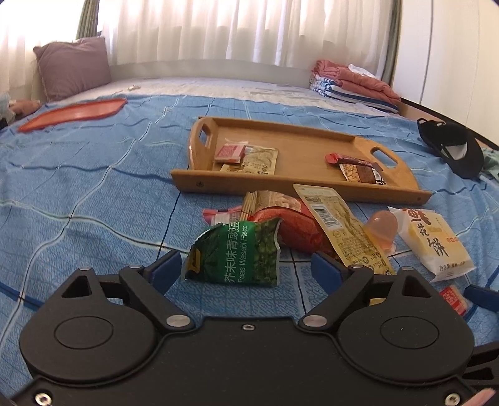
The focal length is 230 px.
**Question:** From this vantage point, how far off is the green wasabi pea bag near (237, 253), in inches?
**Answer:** Estimated at 5.9 in.

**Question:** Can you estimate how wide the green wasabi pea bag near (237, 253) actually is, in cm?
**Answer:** About 5.8 cm, judging by the image.

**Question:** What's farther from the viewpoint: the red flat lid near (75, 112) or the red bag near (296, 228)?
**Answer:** The red flat lid, I'd say.

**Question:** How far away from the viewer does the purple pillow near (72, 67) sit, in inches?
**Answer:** About 35.0 in from the camera.

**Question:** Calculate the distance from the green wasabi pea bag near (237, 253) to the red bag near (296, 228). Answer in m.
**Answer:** Close to 0.054 m.

